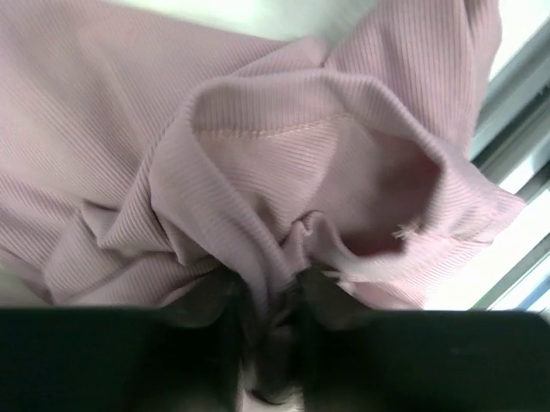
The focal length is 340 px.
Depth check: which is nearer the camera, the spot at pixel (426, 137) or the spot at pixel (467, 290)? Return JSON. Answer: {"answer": "spot at pixel (426, 137)"}
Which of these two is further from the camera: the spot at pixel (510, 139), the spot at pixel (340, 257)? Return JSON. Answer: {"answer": "spot at pixel (510, 139)"}
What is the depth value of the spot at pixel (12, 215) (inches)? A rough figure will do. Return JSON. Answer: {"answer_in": 5}
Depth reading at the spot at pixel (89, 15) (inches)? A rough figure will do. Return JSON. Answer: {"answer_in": 5}
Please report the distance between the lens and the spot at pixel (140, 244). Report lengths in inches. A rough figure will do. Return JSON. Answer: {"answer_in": 5}
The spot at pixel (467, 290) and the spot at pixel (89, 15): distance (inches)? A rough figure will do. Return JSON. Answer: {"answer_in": 8}
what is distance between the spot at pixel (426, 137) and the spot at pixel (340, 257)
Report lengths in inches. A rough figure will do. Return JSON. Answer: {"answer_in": 2}
